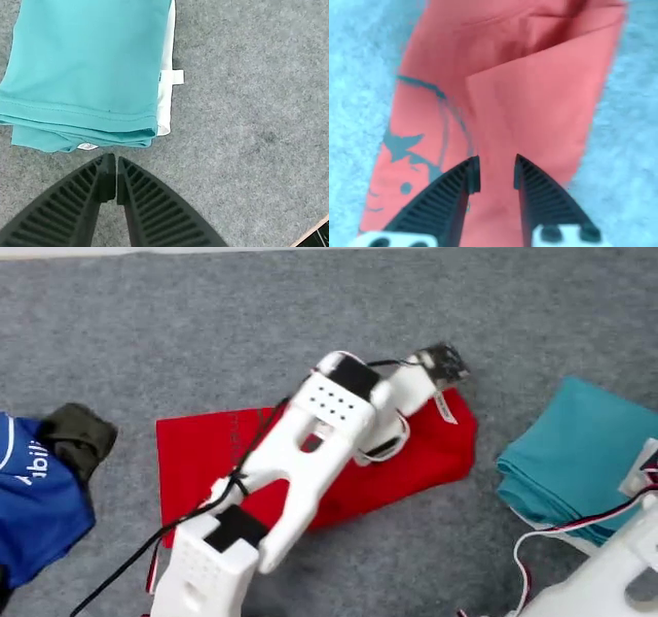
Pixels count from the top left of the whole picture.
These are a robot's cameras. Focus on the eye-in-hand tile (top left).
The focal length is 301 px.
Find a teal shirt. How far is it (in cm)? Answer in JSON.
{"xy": [90, 53], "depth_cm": 27.5}
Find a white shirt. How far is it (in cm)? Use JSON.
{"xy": [169, 53], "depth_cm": 29.3}
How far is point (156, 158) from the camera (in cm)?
30.9
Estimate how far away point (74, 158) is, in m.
0.300
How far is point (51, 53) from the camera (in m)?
0.270
